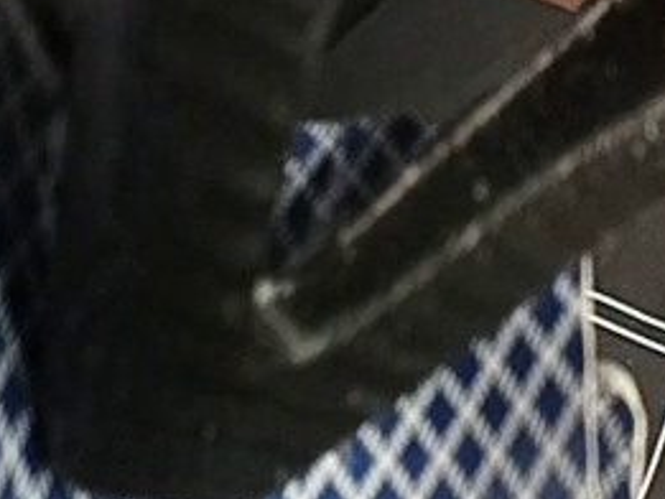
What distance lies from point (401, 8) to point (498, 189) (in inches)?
11.10

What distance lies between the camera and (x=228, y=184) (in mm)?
41

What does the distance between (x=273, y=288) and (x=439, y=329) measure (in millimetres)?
11

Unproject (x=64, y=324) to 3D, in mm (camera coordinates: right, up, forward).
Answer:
(-15, -4, 46)

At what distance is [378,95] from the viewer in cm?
31.1

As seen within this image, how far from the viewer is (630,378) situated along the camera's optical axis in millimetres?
281

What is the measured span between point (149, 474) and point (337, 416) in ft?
0.04

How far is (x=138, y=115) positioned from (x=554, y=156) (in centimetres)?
2.5

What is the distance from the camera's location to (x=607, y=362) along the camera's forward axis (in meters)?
0.28

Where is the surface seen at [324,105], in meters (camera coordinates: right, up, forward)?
(-0.003, 0.053, 0.312)

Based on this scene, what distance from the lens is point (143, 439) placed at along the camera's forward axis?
49mm

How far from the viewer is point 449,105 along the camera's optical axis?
308mm

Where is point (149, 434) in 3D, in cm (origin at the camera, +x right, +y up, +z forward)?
(-1.1, -1.1, 4.9)

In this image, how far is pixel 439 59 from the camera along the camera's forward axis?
1.022ft

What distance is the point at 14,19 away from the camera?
7.0 cm

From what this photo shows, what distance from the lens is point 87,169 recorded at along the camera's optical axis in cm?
4.0
